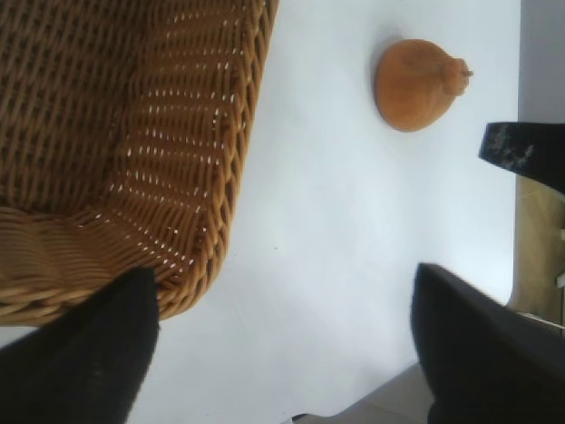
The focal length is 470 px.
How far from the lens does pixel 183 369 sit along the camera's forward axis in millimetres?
328

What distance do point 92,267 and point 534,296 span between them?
117.31 inches

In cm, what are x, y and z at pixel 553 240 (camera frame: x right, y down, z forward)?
(163.2, 16.9, 281.8)

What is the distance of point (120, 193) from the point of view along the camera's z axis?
0.843 ft

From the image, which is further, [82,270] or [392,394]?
[392,394]

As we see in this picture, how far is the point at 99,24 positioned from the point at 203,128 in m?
0.085

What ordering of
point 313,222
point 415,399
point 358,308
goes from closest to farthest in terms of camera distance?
1. point 313,222
2. point 358,308
3. point 415,399

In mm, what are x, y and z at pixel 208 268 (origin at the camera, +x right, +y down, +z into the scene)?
(-34, 26, 216)

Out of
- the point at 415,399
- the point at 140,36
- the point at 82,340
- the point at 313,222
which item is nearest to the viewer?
the point at 82,340

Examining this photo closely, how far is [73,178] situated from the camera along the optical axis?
24.7 cm

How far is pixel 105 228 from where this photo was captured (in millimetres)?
245

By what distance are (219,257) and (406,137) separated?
0.321 m

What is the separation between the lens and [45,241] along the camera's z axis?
0.724 feet

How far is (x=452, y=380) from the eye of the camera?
10.1cm

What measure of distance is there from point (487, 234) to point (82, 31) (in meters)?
0.556

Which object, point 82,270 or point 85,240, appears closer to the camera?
point 82,270

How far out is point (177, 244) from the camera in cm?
22.4

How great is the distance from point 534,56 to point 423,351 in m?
0.717

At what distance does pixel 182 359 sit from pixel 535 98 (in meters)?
0.660

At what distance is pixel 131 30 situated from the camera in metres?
0.259

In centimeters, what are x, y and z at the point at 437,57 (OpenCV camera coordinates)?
(14.4, -14.3, 43.2)

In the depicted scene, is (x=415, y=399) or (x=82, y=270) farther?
(x=415, y=399)

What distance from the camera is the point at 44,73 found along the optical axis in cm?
23.3
